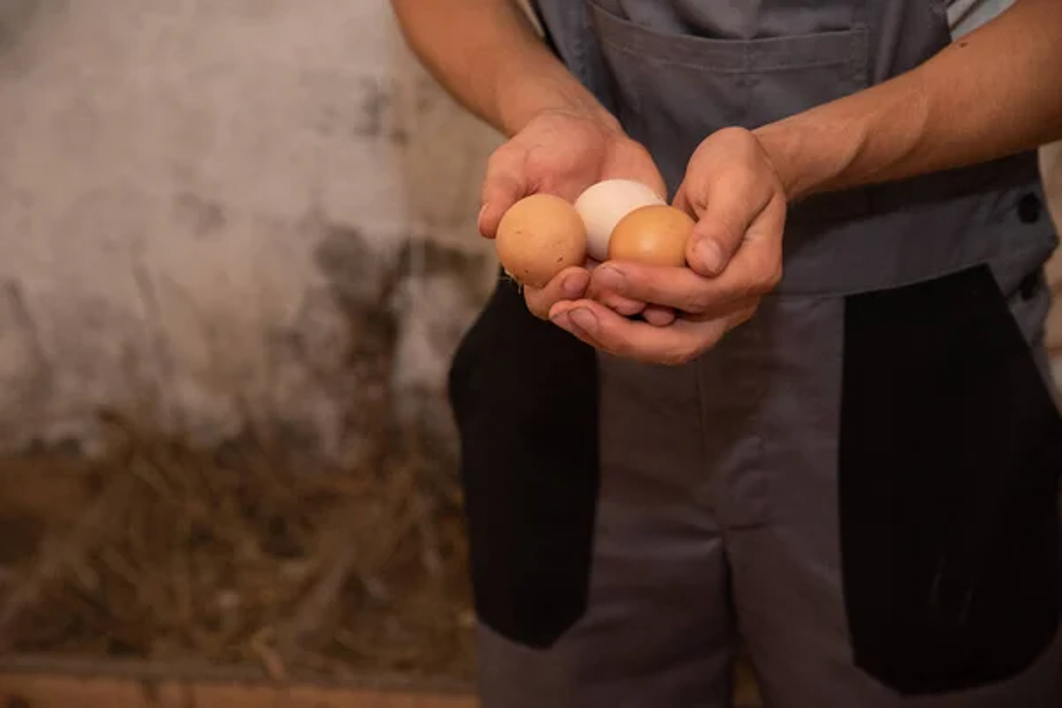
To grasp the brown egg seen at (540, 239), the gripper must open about 4.6 centimetres.
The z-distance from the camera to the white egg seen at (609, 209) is 94.3 centimetres.
